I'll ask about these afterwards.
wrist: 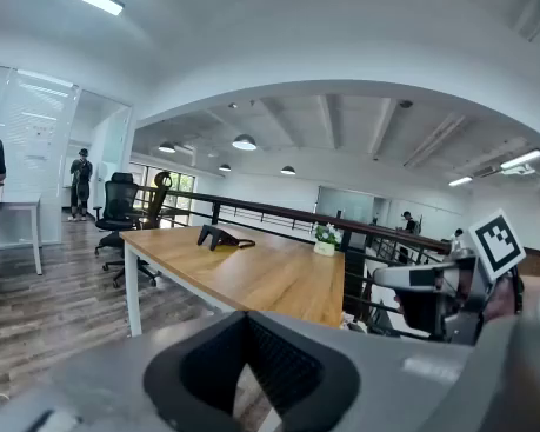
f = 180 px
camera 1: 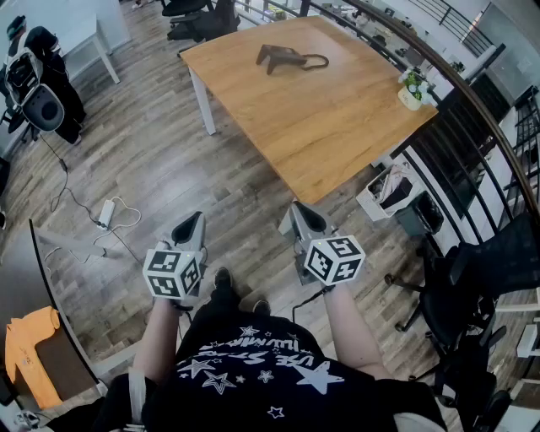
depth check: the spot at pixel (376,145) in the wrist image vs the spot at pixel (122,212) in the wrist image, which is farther the spot at pixel (376,145) in the wrist image
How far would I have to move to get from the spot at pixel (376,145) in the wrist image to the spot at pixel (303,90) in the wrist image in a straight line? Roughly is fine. approx. 4.6 meters
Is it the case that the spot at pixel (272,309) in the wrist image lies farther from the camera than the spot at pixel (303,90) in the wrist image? no
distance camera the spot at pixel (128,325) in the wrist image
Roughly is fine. approx. 0.9 meters
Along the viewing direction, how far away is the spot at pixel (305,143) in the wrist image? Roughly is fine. approx. 6.1 meters
